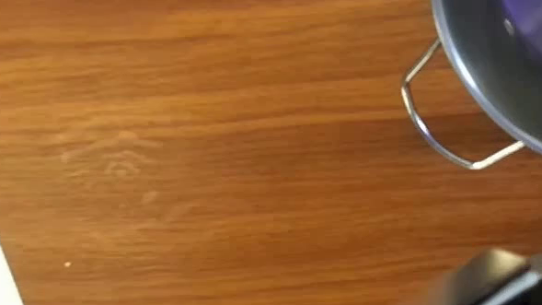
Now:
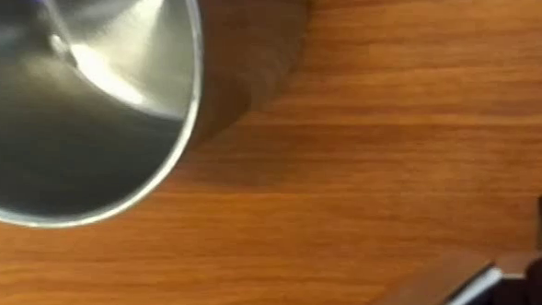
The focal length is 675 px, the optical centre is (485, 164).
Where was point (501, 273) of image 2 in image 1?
on the gripper
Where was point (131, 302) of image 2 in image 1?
hidden
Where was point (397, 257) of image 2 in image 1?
out of view
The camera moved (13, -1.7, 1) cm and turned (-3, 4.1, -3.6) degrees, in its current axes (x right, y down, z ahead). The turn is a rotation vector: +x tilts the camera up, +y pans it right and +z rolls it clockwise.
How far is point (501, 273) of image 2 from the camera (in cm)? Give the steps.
Same point in image 1: it moves with the camera, so can't triangulate
Estimated depth ≈ 13.1 cm
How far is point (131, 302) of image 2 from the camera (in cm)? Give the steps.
Same point in image 1: hidden, so can't triangulate
Estimated depth ≈ 25.5 cm
